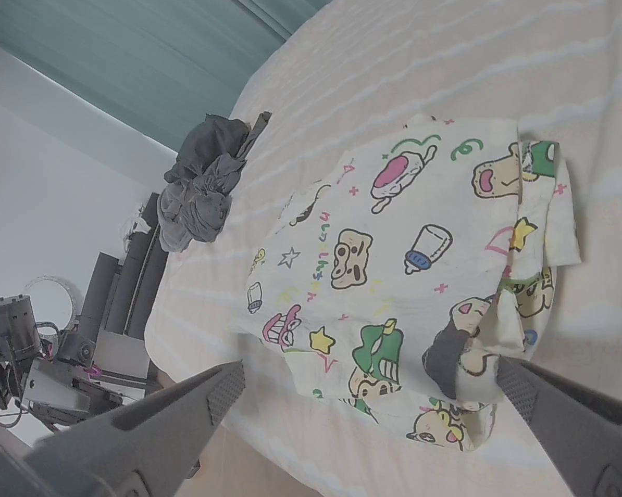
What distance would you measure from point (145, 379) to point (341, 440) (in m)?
2.77

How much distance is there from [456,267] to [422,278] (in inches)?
0.90

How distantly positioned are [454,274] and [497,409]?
0.280 ft

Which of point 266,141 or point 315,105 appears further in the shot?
point 266,141

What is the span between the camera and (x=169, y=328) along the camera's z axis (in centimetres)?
70.2

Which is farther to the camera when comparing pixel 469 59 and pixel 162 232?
pixel 162 232

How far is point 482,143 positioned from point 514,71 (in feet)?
0.43

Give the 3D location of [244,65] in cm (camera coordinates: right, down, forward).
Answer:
(-47.5, -116.9, 153.8)

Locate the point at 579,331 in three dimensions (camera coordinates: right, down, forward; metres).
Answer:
(0.142, 0.049, 0.098)

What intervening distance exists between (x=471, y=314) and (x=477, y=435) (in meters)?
0.08

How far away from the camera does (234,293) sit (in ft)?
1.45

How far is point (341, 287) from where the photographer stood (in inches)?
8.15

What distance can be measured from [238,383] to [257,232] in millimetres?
371

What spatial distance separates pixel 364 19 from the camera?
0.51m

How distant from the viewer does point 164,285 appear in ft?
3.02

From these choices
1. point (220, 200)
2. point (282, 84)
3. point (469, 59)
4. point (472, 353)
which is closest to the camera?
point (472, 353)

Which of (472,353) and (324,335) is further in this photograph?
(324,335)

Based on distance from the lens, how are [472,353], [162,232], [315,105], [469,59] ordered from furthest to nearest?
[162,232] > [315,105] > [469,59] > [472,353]

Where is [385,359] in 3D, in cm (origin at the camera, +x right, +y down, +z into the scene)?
(4.1, 6.5, 14.6)

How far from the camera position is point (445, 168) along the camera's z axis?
0.516ft

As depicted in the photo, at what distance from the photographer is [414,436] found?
13.9 cm

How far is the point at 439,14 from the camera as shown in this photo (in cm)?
29.2

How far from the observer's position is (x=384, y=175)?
0.624 ft
